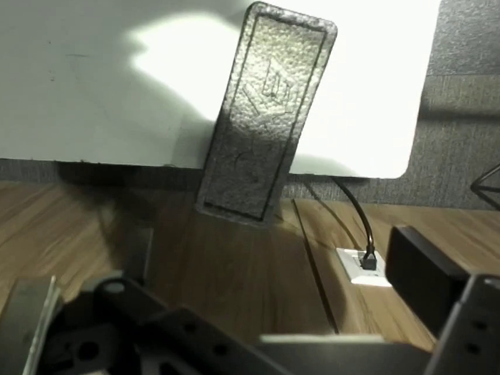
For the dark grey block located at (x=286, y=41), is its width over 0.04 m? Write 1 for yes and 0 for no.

1

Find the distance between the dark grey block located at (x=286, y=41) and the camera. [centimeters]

25.4 cm

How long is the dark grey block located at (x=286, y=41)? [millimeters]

132 mm

